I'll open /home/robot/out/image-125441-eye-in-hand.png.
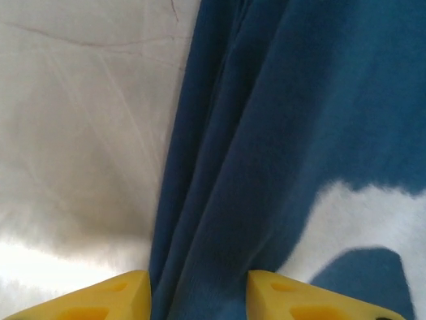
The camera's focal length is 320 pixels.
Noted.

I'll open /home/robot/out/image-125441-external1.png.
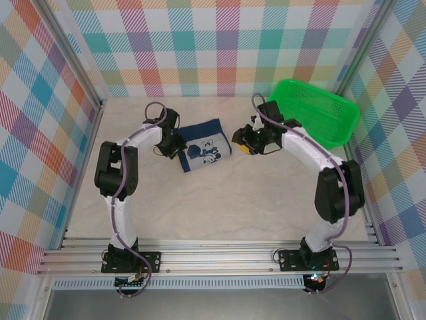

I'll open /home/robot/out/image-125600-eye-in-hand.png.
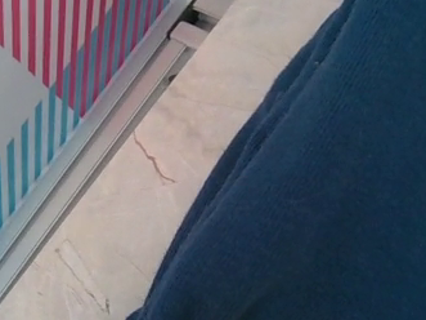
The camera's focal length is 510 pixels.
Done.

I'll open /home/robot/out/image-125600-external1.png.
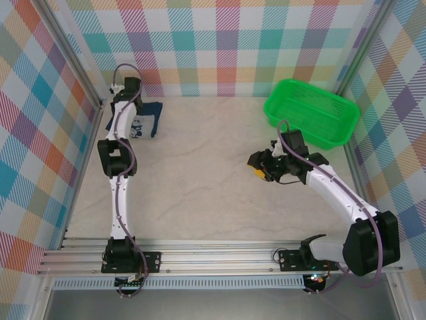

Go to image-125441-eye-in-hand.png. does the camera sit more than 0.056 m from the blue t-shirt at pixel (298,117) yep
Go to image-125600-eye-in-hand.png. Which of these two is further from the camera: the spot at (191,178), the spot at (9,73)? The spot at (9,73) is the farther one.
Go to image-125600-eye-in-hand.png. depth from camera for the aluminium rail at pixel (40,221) Around 0.244 m.
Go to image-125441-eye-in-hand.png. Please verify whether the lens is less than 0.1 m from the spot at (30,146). yep
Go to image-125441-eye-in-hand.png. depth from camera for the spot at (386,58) It's roughly 0.092 m from the lens.
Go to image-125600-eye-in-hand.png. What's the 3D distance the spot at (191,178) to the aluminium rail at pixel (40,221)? roughly 0.093 m
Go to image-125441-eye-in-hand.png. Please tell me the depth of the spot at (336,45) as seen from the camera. It's 0.083 m away.
